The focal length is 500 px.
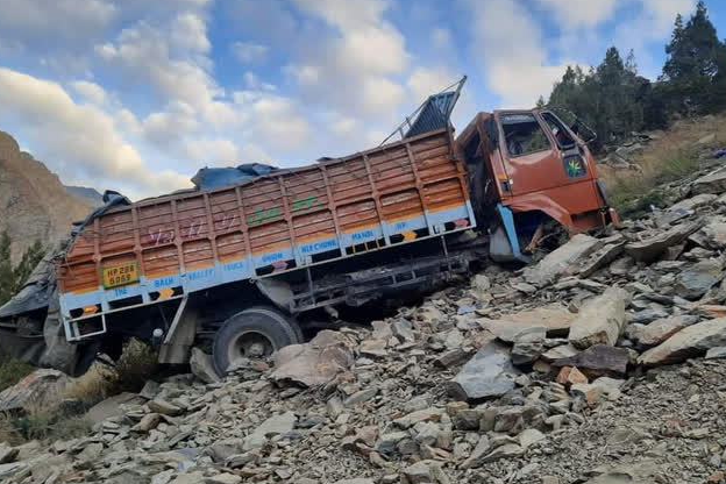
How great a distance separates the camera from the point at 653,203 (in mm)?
7940

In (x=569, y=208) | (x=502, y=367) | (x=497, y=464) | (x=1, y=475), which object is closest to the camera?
(x=497, y=464)

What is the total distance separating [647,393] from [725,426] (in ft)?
1.68

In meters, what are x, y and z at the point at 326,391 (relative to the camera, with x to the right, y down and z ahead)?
(-0.34, 1.39, 4.69)

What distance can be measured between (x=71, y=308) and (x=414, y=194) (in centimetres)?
470

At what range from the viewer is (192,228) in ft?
22.4

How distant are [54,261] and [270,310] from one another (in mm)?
2934

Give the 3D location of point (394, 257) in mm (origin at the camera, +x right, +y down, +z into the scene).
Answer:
(454, 219, 7027)

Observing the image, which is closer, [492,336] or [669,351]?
[669,351]

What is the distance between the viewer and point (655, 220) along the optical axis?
6.41 m

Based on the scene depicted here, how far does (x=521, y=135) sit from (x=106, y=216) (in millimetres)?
5781

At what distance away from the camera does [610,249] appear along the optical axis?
540 centimetres

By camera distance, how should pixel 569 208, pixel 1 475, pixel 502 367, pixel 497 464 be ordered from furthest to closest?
pixel 569 208
pixel 1 475
pixel 502 367
pixel 497 464

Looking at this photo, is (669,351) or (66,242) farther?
(66,242)

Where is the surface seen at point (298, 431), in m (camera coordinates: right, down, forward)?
(-0.52, 1.52, 4.08)

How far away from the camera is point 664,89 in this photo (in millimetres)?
19690

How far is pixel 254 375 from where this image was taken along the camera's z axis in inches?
235

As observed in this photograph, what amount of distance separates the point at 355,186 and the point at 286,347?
90.2 inches

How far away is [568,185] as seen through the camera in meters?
6.52

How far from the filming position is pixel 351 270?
7007 millimetres

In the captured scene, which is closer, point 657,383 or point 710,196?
point 657,383

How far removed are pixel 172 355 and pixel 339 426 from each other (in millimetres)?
3751

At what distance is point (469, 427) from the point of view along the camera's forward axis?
320 centimetres
